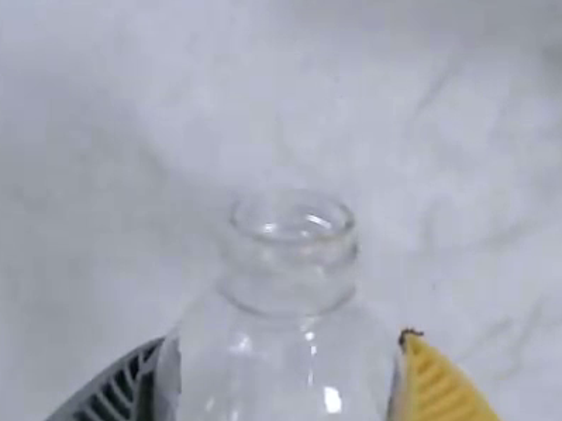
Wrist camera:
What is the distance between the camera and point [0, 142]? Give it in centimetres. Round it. 16
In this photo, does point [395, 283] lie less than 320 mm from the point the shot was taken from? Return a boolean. true
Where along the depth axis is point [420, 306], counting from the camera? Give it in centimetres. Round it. 17
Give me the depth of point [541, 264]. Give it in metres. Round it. 0.18
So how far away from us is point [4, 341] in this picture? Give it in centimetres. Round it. 16
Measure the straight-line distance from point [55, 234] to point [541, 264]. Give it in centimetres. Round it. 13
